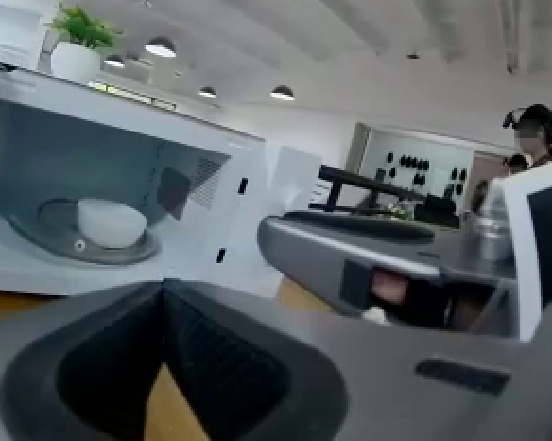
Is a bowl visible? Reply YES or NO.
YES

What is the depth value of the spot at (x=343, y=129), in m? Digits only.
6.71

